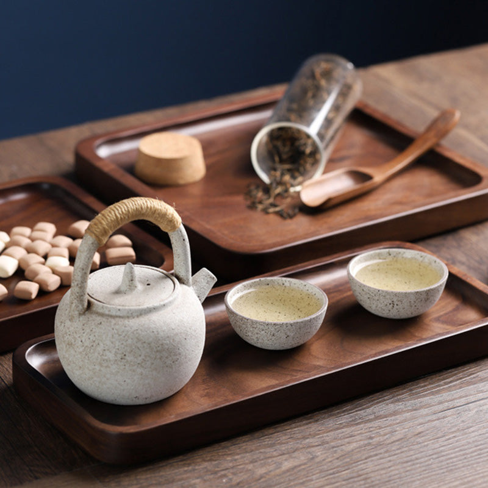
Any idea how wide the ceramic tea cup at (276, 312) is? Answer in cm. About 7.1 cm.
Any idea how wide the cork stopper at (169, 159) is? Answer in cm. About 6.1 cm.
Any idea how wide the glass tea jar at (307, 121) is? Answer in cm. About 6.4 cm.
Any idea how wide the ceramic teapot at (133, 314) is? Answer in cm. About 9.6 cm.
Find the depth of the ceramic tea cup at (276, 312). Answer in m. 0.929 m, roughly.
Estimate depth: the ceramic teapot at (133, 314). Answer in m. Maybe 0.829 m.
